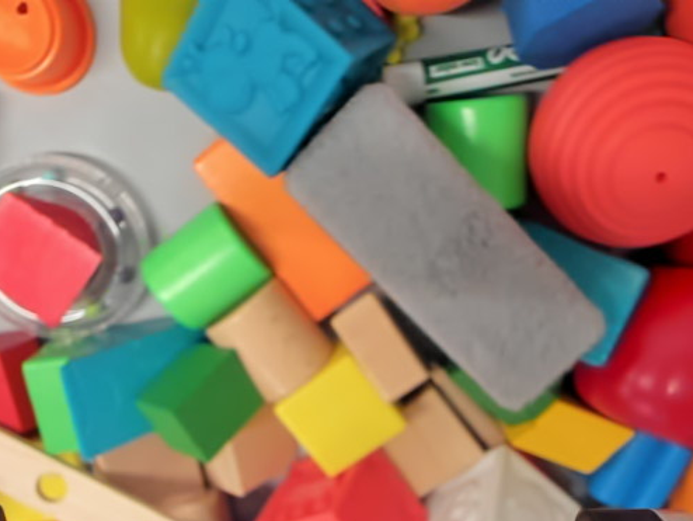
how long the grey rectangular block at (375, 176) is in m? about 0.128 m
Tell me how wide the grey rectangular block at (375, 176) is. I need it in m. about 0.051 m
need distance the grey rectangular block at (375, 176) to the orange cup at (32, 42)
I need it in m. about 0.149 m
